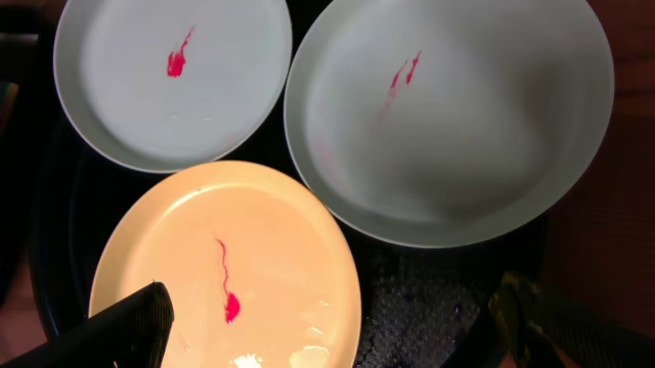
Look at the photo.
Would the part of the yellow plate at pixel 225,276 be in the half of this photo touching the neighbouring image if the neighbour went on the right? no
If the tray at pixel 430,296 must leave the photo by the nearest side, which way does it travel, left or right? right
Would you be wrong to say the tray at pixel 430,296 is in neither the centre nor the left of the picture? no
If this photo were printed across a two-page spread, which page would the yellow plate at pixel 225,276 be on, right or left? left
